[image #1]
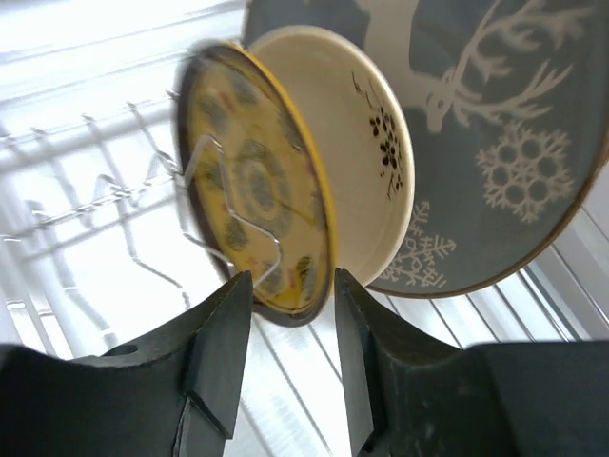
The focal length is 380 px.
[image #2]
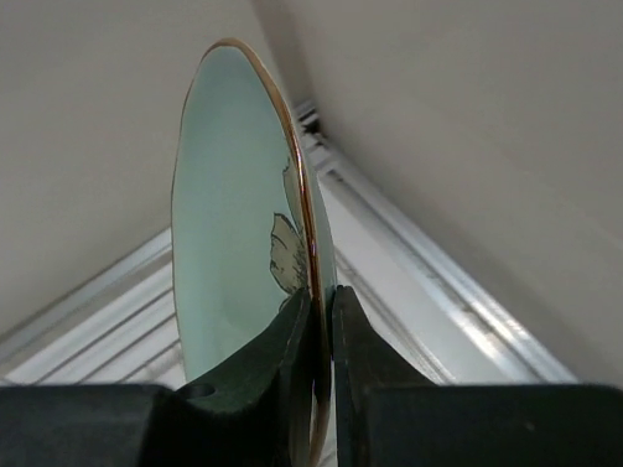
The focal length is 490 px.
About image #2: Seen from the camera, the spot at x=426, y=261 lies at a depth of forty-seven centimetres.
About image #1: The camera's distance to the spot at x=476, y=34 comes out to sixteen centimetres.
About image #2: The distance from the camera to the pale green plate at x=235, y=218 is twenty-one centimetres.
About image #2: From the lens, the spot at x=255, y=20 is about forty-nine centimetres away.
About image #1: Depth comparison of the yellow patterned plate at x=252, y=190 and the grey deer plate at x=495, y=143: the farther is the yellow patterned plate.
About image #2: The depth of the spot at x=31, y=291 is fifty-six centimetres.
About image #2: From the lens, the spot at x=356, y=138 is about fifty-four centimetres away.
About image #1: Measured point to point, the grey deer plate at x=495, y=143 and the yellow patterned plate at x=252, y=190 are twelve centimetres apart.
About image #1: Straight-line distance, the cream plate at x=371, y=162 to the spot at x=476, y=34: seven centimetres.
